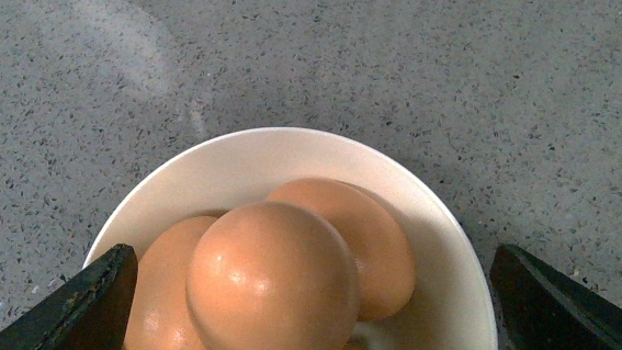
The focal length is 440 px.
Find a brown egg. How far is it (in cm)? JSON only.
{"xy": [274, 280], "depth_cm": 8.8}
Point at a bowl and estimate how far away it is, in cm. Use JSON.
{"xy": [228, 175], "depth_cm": 15.2}
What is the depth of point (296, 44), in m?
0.24
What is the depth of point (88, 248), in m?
0.18
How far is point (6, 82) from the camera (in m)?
0.23
